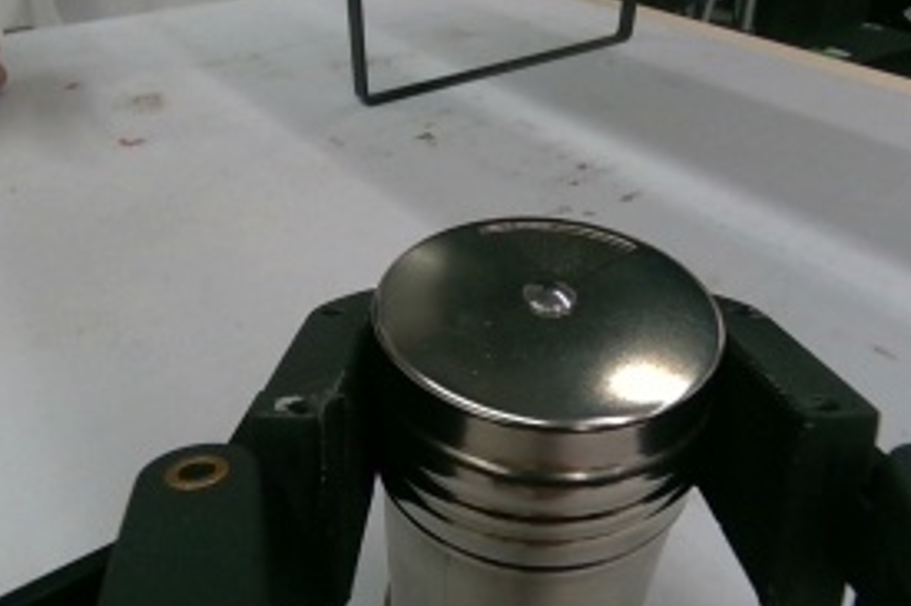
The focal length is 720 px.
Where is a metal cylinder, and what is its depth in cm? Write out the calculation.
Position in the image: (548, 329)
Edges: (382, 461), (687, 461)
Size in pixels = 687 − 382 = 305 px
True size ≈ 3.2 cm
Distance from the camera = focal length × true size / size in pixels = 720 × 3.2 / 305 = 7.6 cm
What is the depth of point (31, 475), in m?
0.176
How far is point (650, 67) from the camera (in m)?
0.419
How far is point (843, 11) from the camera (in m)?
2.166
